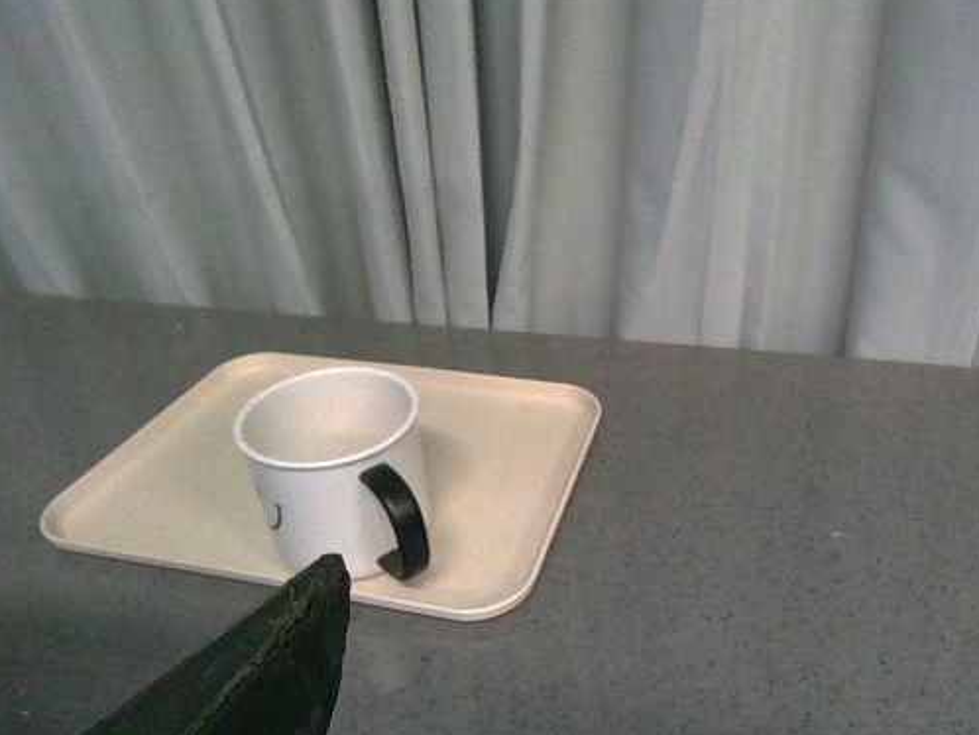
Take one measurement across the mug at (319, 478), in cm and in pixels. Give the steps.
True span ≈ 8.4 cm
Opposite edges: (256, 486), (424, 467)
Span in pixels = √((424 − 256)² + (486 − 467)²) = 169 px
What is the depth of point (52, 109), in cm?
66.4
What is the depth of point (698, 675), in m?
0.374
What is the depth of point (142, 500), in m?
0.491
